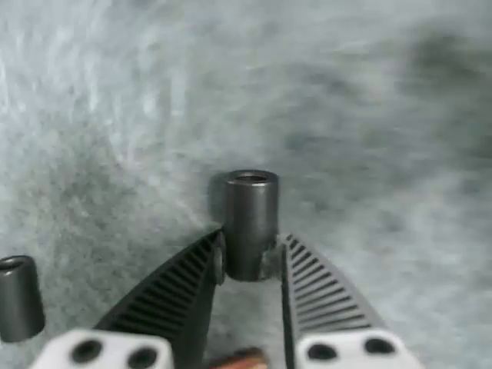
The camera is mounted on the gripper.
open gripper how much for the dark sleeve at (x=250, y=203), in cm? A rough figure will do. 2 cm
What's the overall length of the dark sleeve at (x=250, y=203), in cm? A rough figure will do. 4 cm
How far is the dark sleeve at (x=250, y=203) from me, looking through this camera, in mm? 109 mm
